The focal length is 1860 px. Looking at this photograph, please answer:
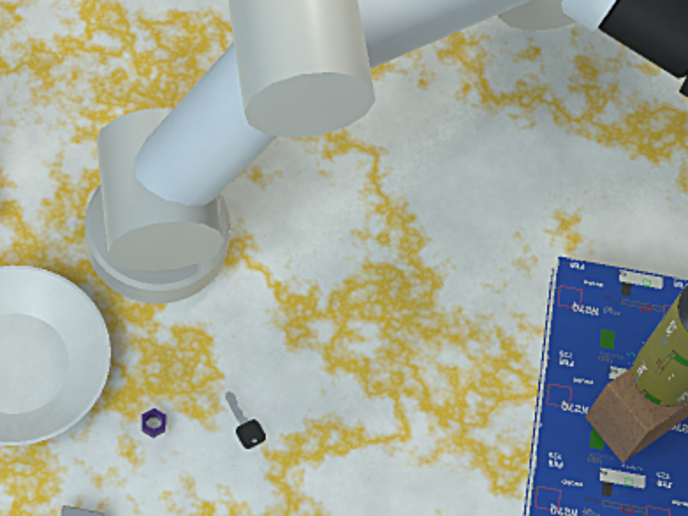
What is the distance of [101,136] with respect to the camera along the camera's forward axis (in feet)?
4.809

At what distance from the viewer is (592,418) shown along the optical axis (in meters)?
1.492

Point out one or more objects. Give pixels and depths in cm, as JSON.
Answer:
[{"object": "plate", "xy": [13, 354], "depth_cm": 149.3}, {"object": "book", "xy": [579, 467], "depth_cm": 148.5}]

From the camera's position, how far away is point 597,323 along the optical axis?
5.049ft

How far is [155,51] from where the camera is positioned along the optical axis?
1.628 meters

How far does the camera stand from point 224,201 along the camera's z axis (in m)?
1.540
